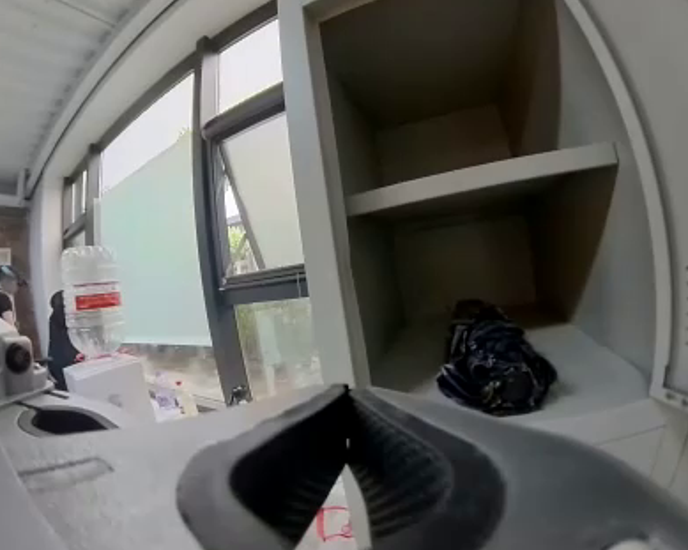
### Is the surface at (119,114) more remote from the camera than the surface at (236,232)? (Y/N)
Y

### Would you say the surface at (255,20) or the surface at (515,71) is farther from the camera?
the surface at (255,20)

### Point to the umbrella, then give the depth in centimetres.
(497,359), 19 cm

